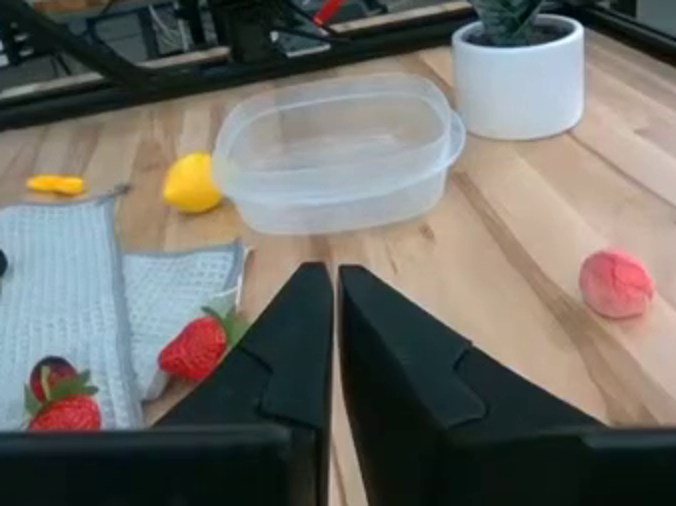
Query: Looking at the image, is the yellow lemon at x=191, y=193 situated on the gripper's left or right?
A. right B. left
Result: B. left
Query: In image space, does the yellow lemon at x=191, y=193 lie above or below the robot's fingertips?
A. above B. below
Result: A. above
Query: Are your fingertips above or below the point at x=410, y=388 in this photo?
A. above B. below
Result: A. above
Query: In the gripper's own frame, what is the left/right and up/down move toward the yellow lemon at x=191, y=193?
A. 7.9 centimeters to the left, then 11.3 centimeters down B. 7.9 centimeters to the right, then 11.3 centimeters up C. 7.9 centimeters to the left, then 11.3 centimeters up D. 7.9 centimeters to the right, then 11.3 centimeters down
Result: A. 7.9 centimeters to the left, then 11.3 centimeters down
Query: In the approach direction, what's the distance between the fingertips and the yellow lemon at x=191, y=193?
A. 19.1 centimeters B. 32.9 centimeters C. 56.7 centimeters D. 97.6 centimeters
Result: B. 32.9 centimeters
